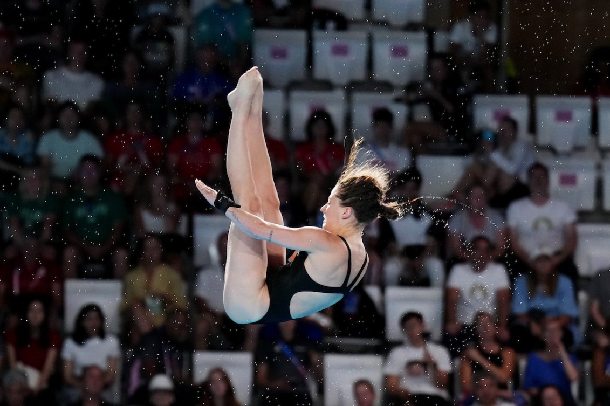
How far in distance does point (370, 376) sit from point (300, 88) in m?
4.21

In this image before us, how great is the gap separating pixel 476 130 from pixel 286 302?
839 cm

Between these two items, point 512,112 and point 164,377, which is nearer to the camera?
point 164,377

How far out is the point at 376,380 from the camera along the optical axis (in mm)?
13648

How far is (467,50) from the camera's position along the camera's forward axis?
1809cm

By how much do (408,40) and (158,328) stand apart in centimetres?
493

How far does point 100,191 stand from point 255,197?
697 centimetres

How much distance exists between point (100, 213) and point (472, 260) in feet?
10.1

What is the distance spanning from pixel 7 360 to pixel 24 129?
287 cm

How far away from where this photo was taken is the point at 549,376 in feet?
45.2

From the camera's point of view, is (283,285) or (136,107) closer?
(283,285)

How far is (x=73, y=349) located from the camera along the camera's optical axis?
13914mm

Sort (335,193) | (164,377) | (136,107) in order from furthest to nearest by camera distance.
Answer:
(136,107)
(164,377)
(335,193)

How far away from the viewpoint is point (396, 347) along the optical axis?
45.5ft

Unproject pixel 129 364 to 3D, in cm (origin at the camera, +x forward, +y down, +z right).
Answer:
(1386, 119, -130)

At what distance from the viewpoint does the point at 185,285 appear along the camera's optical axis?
14773 mm

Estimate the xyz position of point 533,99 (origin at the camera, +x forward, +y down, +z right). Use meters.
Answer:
(19.62, -1.08, 2.38)

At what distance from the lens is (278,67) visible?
17687 mm

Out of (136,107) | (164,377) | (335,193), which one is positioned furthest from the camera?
(136,107)

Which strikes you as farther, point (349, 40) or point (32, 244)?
point (349, 40)

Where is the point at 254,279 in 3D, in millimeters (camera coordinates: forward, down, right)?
(8648, 353, -231)

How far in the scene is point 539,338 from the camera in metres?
14.1

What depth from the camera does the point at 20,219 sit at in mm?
15336
